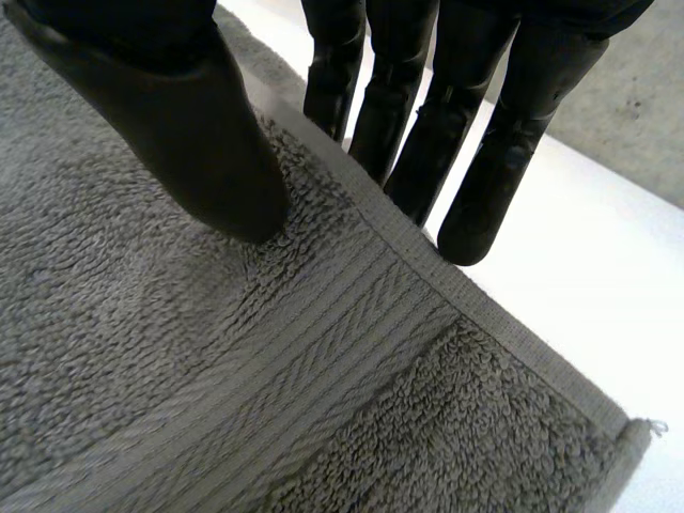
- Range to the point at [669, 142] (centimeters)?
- about 49 cm
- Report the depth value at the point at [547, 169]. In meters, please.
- about 0.47 m
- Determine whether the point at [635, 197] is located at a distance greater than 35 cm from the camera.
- yes
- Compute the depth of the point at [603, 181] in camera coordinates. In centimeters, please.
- about 49 cm
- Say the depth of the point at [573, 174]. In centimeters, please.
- about 48 cm
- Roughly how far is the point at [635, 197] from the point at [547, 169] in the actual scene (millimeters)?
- about 115 mm
